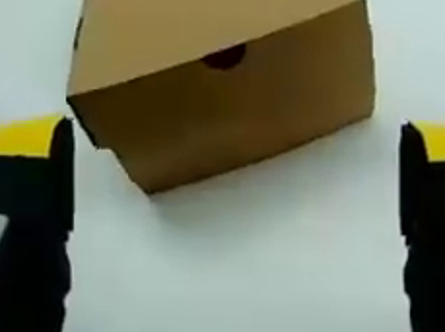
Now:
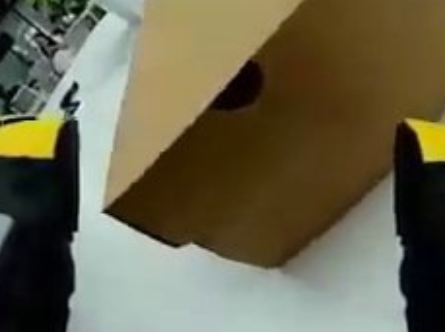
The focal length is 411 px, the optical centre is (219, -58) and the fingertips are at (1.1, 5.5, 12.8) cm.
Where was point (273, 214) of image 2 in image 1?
[190, 156]
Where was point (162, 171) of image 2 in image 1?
[127, 88]
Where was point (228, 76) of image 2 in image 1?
[222, 46]
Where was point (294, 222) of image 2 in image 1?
[198, 167]
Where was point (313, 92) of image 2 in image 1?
[266, 82]
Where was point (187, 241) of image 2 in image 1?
[107, 147]
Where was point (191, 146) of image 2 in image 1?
[161, 80]
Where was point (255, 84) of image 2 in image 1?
[236, 59]
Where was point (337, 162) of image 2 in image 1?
[253, 135]
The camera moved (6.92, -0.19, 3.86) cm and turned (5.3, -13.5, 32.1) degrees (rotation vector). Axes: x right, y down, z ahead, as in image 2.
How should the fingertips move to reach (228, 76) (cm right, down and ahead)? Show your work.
Match in image 1: (222, 46)
Lens distortion: small
Corrected for the turn = (222, 46) rotated by (-5.3, 13.5, -32.1) degrees = (388, 45)
Parallax in x = 388 - 228 = 160 px
Pixels from centre = 388 - 219 = 169 px
Depth = (focal length · move right - pixels from centre · move ahead) / parallax = (411 · 6.92 - 169 · 3.86) / 160 = (2844.12 - 652.34) / 160 = 2191.78 / 160 = 13.7 cm
Right of the camera ≈ 0.3 cm
Down from the camera ≈ 4.7 cm
Offset = (right, down, depth) - fingertips = (0.3, 4.7, 13.7) - (1.1, 5.5, 12.8) = (-0.8, -0.8, 0.9) cm
Between the fingers? maybe
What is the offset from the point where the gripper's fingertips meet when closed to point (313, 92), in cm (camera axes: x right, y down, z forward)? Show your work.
Match in image 1: (266, 82)
Lens distortion: noticeable, but triangulation still works here
Corrected for the turn = (266, 82) rotated by (-5.3, 13.5, -32.1) degrees = (456, 56)
Parallax in x = 456 - 313 = 143 px
Pixels from centre = 456 - 219 = 237 px
Depth = (focal length · move right - pixels from centre · move ahead) / parallax = (411 · 6.92 - 237 · 3.86) / 143 = (2844.12 - 914.82) / 143 = 1929.3 / 143 = 13.5 cm
Right of the camera ≈ 3.3 cm
Down from the camera ≈ 5.3 cm
Offset = (right, down, depth) - fingertips = (3.3, 5.3, 13.5) - (1.1, 5.5, 12.8) = (2.2, -0.2, 0.7) cm
Between the fingers? maybe
